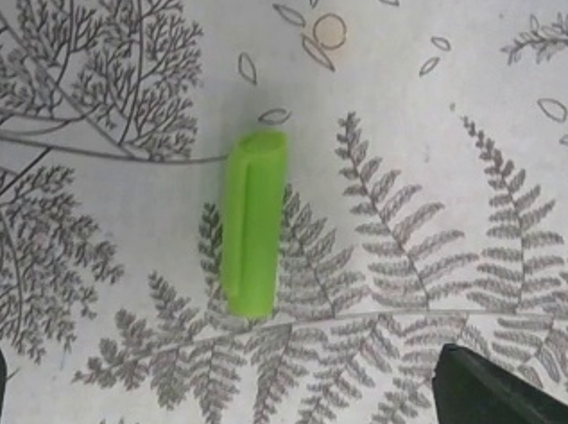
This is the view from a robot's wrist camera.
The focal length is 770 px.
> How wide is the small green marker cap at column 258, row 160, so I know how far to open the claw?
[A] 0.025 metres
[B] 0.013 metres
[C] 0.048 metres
[B]
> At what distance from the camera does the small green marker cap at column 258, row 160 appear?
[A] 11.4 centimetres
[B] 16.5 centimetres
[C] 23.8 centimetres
[B]
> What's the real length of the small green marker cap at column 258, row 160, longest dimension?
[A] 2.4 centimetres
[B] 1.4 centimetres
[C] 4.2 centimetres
[C]
